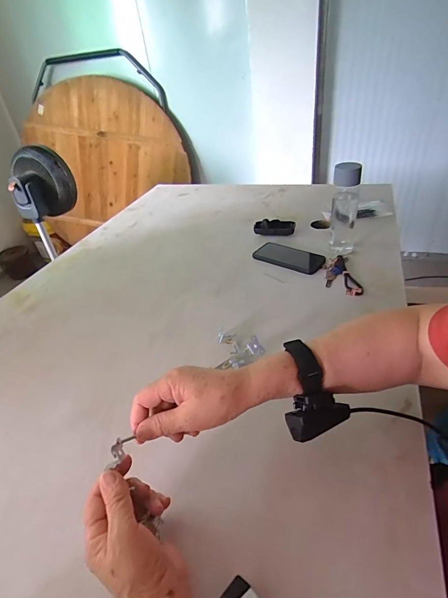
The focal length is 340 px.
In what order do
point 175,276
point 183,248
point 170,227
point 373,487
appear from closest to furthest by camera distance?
point 373,487 → point 175,276 → point 183,248 → point 170,227

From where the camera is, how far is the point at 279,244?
0.900 metres

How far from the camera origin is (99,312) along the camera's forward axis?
2.329ft

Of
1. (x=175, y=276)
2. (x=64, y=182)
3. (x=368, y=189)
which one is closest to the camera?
(x=175, y=276)

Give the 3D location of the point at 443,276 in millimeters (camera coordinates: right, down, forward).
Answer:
(1403, -141, 2164)

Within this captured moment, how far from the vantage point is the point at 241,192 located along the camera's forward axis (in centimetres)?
131.3

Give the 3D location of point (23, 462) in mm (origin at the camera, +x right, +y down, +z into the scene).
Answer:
(-275, 224, 465)

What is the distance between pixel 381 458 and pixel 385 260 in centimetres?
51.9

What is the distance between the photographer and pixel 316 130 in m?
2.116

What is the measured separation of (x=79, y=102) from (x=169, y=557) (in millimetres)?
2436

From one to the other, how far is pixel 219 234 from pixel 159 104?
60.97 inches

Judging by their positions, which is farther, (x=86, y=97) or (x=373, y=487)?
(x=86, y=97)

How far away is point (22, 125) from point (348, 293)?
2.596 meters

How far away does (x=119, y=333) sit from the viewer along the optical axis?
67.5cm

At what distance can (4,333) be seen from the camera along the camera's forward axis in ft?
2.266

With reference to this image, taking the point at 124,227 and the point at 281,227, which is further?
the point at 124,227

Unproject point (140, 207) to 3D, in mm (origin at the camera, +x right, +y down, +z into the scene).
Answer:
(-314, -346, 1276)

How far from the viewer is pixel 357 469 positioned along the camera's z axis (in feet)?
1.365

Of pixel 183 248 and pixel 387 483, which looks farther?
pixel 183 248

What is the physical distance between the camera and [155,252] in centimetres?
94.2

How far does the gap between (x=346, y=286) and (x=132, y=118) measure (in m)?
1.959

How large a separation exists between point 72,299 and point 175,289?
22.5cm

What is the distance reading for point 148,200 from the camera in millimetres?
1307
